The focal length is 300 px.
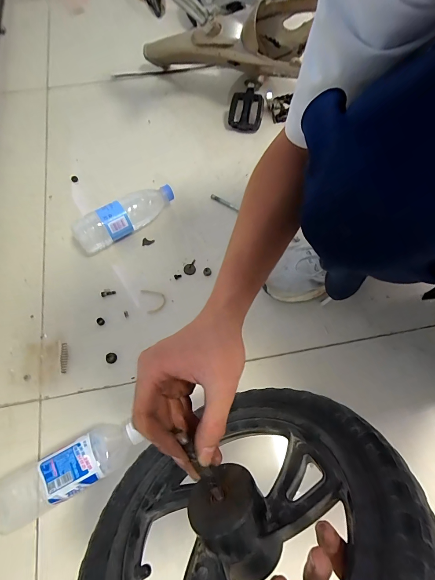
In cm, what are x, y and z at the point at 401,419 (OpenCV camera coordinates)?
(30.0, 21.3, 48.7)

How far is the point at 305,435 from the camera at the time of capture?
266 millimetres

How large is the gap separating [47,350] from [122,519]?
33.3 centimetres

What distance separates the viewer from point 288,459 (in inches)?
10.14

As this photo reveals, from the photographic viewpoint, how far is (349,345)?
532mm

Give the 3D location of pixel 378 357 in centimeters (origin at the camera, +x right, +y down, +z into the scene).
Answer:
(28.4, 12.1, 53.0)

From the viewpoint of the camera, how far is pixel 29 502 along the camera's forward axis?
0.362 meters

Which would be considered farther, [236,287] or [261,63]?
[261,63]

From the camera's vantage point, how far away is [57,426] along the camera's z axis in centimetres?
45.2

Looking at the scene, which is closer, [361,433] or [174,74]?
[361,433]

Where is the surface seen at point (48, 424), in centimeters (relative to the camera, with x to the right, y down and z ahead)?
(-27.0, 21.5, 45.3)

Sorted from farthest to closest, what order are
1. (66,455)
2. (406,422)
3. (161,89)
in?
(161,89) > (406,422) > (66,455)

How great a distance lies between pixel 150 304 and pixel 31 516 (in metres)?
0.342

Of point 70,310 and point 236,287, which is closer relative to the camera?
point 236,287

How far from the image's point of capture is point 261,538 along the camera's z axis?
0.675 ft

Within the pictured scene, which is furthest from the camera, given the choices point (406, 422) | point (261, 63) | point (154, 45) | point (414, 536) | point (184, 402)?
point (154, 45)

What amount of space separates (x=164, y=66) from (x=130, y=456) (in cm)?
90.4

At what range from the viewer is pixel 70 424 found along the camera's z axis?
0.453 metres

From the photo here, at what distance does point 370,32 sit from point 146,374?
27.9 cm

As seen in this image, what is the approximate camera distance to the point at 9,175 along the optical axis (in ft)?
2.216

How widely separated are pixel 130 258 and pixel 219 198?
22.7cm

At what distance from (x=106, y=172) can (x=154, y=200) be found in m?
0.209

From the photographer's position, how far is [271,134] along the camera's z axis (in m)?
0.741
